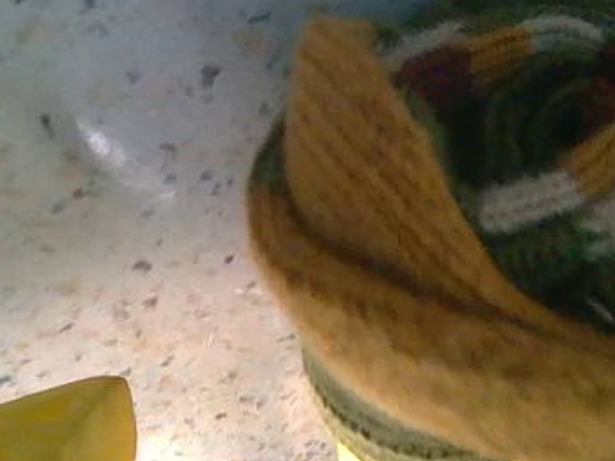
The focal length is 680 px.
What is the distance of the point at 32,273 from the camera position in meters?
0.101

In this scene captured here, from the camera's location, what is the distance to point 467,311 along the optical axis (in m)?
0.069

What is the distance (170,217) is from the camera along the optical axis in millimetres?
101

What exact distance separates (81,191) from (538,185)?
5.9cm

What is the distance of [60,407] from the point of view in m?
0.082

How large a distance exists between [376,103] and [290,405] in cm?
9.6

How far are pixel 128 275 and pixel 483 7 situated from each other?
0.216ft

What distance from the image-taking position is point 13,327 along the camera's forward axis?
0.109 m

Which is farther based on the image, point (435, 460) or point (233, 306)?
point (233, 306)

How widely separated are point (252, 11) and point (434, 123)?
26mm

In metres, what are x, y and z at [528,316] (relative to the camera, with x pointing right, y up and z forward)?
(0.022, -0.009, 0.069)

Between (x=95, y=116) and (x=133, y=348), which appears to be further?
(x=133, y=348)

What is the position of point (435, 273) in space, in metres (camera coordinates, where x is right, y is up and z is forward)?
(0.013, -0.004, 0.070)

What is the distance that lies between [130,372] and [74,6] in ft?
0.243

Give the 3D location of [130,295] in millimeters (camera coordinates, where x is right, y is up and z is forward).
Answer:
(-28, -10, 111)

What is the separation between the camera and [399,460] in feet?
0.318

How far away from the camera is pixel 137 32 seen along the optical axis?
0.078m

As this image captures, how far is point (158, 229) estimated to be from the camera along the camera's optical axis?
0.335 feet

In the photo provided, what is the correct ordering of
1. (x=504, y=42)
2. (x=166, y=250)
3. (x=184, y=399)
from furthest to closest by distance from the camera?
(x=184, y=399), (x=166, y=250), (x=504, y=42)

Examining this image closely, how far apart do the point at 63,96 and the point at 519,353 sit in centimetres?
5.9

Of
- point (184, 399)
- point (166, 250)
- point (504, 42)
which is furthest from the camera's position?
point (184, 399)

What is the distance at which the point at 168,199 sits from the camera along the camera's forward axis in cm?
9.8
